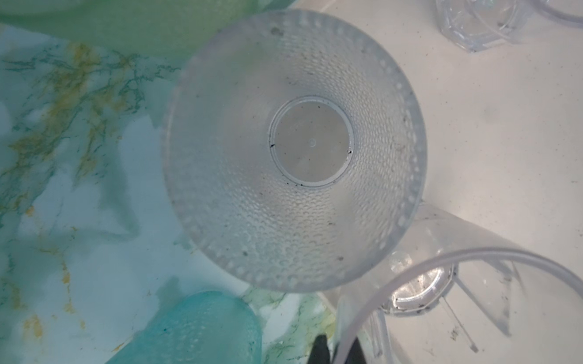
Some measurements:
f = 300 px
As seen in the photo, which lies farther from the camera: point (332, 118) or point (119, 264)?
point (119, 264)

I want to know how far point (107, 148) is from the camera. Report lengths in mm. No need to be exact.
approx. 178mm

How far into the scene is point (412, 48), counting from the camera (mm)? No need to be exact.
approx. 144mm

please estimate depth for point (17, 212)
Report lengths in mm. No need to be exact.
approx. 191mm

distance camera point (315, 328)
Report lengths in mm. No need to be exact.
approx. 182mm

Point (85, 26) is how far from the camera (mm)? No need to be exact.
approx. 72mm

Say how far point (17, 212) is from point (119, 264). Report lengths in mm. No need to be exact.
approx. 60mm

